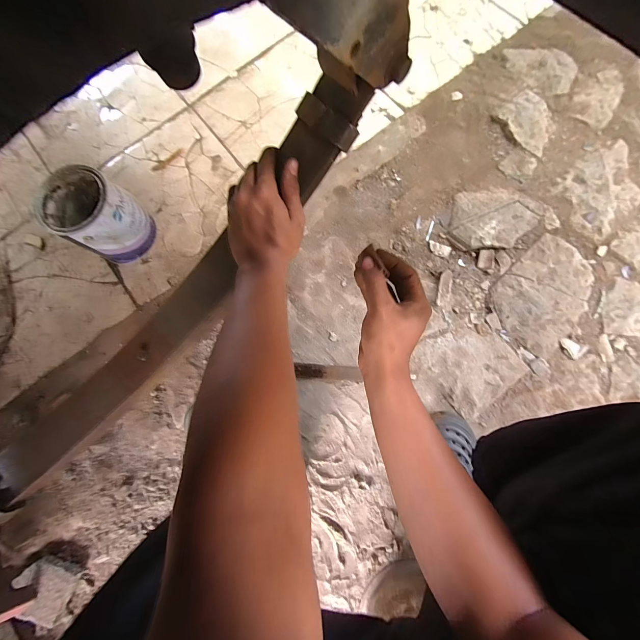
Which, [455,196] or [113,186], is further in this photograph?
[455,196]

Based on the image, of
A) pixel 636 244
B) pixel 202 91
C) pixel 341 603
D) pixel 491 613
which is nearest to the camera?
pixel 491 613

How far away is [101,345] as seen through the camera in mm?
622

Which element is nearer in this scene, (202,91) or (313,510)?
(313,510)

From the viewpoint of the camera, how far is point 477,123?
0.671 m

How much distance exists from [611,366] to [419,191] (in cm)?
53.3

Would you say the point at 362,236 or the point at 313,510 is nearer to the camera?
the point at 313,510

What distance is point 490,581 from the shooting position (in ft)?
0.796

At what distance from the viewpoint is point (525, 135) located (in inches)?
25.59

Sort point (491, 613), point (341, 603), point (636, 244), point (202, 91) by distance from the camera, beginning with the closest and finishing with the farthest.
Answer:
1. point (491, 613)
2. point (341, 603)
3. point (636, 244)
4. point (202, 91)

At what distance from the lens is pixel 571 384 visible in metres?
0.576

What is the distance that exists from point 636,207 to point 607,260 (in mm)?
132

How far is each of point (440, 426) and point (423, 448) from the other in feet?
0.976

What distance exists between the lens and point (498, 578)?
243mm

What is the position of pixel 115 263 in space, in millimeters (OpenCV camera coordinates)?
(-460, -127, 644)

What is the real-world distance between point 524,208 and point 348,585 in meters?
0.856

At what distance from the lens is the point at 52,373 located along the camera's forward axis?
0.598 metres

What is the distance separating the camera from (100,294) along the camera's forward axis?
2.077ft

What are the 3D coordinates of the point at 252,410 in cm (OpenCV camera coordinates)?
(-4.3, 5.7, 18.0)

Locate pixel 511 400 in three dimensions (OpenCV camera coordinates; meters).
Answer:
(0.388, 0.163, 0.578)

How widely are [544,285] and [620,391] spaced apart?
0.245 metres

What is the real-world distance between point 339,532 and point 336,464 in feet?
0.406

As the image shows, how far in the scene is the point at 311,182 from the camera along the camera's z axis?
33.9 centimetres
